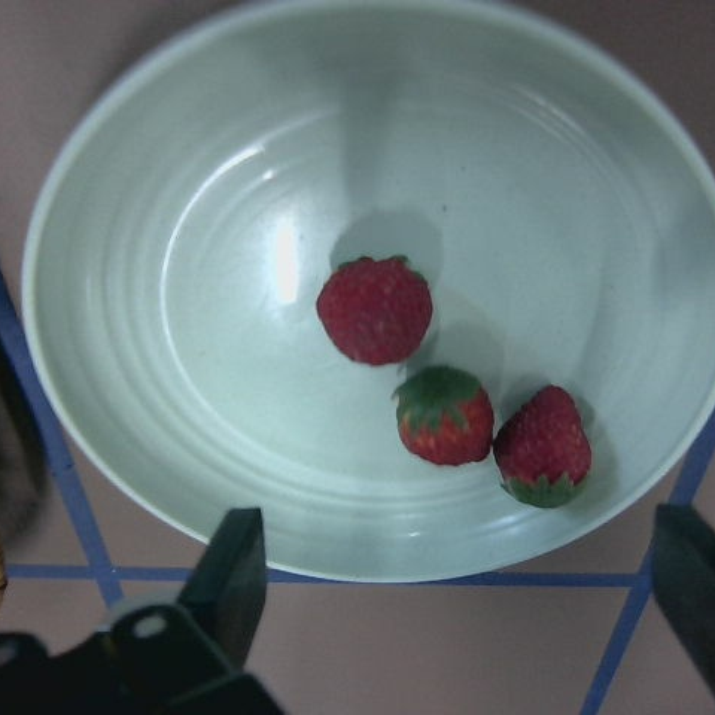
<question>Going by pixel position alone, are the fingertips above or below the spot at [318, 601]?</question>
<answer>above</answer>
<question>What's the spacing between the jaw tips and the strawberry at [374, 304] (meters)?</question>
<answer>0.060 meters</answer>
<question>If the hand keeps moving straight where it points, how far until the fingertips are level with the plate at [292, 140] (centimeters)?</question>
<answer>3.2 centimeters</answer>
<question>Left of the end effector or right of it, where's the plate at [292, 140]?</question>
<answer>left</answer>
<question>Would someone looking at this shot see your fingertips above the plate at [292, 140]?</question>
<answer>no</answer>
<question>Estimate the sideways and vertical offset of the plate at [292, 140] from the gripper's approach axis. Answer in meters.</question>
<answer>0.041 meters to the left, 0.087 meters up</answer>
